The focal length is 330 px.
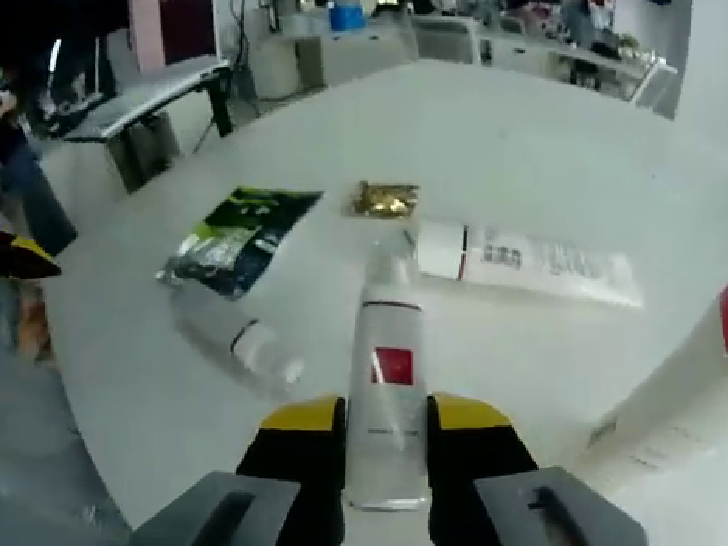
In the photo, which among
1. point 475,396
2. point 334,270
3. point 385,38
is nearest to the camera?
point 475,396

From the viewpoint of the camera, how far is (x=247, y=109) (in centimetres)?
322.8

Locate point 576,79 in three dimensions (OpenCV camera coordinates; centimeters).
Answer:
(210.3, -192.1, 235.6)

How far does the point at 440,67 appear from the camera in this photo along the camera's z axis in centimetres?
82.9

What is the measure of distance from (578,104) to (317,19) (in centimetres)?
292.5

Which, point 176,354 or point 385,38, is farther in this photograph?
point 385,38

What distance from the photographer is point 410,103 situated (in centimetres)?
55.9

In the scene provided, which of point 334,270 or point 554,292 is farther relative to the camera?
point 334,270

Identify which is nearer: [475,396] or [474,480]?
[474,480]

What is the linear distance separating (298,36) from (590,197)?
329.5cm

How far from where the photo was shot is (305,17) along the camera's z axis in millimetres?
2495

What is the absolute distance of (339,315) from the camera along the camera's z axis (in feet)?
0.75

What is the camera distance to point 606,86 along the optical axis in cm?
219.6

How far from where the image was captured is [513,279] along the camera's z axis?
210mm

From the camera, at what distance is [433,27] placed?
4.824 feet

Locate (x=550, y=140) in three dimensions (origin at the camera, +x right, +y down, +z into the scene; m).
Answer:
(0.281, -0.200, 0.412)

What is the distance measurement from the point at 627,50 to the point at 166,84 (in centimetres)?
540.6

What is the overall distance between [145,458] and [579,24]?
4441mm

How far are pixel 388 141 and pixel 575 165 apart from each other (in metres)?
0.26

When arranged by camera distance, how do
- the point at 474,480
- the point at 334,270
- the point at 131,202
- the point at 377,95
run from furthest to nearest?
1. the point at 377,95
2. the point at 131,202
3. the point at 334,270
4. the point at 474,480

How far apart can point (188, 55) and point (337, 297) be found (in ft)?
1.86

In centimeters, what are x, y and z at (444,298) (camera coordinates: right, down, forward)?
(5.7, 1.8, 22.8)

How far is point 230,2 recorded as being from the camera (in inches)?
112.44
